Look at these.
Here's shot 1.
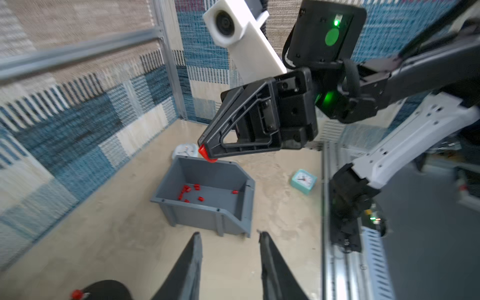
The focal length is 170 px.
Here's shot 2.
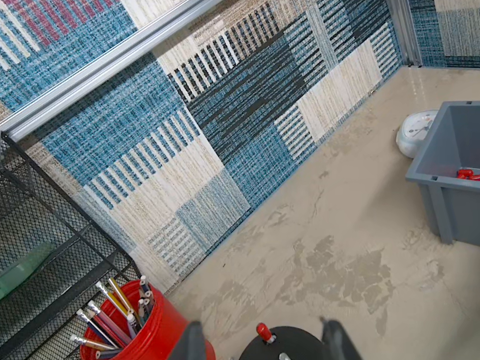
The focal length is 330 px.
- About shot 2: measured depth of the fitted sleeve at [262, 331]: 13.2 inches
